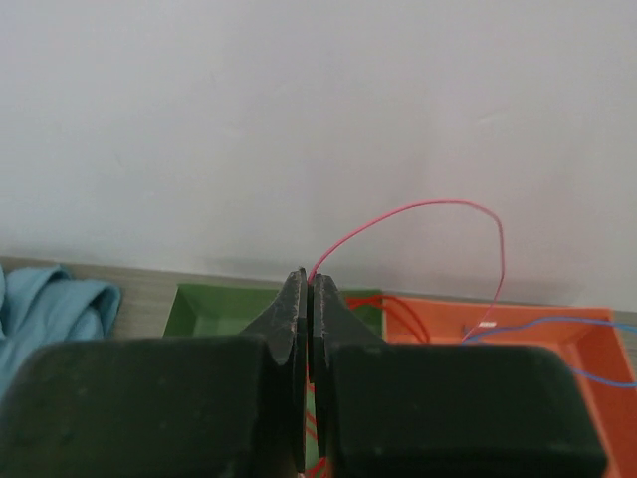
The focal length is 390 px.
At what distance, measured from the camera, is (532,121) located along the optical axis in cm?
23.5

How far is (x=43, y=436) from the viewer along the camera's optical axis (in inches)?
1.17

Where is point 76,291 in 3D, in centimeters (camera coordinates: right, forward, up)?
(-22.8, 36.1, -4.9)

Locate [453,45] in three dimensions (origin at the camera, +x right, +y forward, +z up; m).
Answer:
(0.071, 0.206, 0.103)

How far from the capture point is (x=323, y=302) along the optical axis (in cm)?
11.0

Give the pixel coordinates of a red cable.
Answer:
[439, 202]

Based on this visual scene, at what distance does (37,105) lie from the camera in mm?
273

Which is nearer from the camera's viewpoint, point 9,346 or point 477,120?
point 477,120

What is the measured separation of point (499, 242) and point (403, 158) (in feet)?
0.403

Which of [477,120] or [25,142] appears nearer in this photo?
[477,120]

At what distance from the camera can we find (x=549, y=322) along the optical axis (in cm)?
33.2

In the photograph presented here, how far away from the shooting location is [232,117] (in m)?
0.260

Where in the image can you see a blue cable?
[558, 319]

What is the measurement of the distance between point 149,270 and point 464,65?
369 millimetres

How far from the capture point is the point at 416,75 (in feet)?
0.726

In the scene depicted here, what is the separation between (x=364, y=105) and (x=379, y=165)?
0.050 m

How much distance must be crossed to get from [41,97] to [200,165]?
114 mm

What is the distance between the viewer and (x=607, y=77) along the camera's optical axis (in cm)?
20.8

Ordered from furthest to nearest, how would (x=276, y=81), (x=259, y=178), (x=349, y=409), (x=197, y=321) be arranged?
(x=197, y=321)
(x=259, y=178)
(x=276, y=81)
(x=349, y=409)
